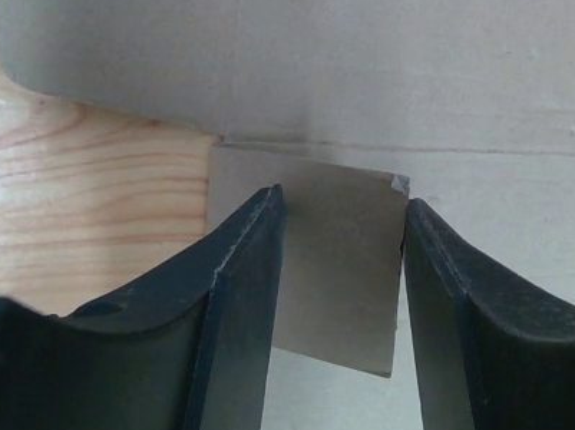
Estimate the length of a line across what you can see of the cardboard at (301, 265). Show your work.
True size: about 5.4 cm
Opposite edges: (294, 351), (310, 161)
Apparent size = sqrt((310 - 294)^2 + (351 - 161)^2) = 191 px
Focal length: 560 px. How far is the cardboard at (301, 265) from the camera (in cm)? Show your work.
Distance = focal length * true size / apparent size = 560 * 5.4 / 191 = 15.8 cm
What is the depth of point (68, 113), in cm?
14.3
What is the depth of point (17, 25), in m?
0.136
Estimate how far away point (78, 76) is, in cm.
14.3
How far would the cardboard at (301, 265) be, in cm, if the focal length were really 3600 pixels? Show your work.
Distance = focal length * true size / apparent size = 3600 * 5.4 / 191 = 101.8 cm
